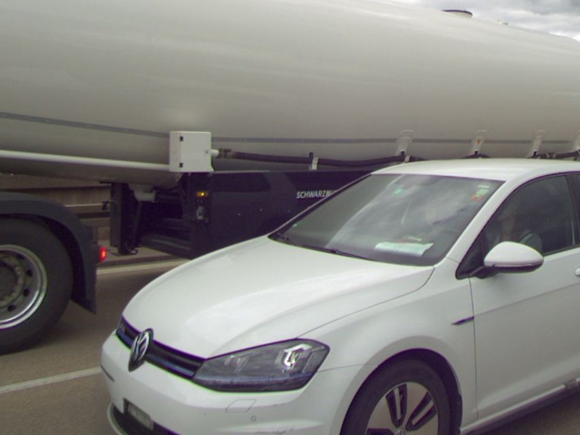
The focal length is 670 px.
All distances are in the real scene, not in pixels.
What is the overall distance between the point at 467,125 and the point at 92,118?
454 centimetres

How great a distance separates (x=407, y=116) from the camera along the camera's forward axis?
752cm

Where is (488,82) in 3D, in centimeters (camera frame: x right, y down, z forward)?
(255, -165, 825)

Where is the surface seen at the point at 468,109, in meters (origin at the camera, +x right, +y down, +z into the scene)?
(2.22, -1.28, 8.05)

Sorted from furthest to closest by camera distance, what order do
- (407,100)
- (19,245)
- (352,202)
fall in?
(407,100), (19,245), (352,202)

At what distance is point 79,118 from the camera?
5.74m

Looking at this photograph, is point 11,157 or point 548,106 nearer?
point 11,157

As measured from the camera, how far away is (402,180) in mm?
4546

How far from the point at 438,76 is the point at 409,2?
4.17 ft

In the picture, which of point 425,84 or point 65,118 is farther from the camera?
point 425,84

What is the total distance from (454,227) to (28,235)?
125 inches

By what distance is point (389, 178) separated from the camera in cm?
472

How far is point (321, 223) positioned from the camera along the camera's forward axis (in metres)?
4.56

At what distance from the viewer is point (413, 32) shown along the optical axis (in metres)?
7.61

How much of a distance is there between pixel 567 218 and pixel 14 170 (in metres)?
4.79

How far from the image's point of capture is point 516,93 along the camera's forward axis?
28.1ft

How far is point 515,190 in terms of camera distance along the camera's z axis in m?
3.68

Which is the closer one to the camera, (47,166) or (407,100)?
(47,166)

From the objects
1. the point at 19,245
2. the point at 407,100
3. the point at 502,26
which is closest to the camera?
the point at 19,245

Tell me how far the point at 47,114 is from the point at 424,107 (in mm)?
4073

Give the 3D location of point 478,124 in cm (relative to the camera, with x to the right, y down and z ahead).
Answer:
(239, -113, 826)

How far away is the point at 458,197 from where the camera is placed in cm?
483

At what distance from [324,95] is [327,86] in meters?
0.09
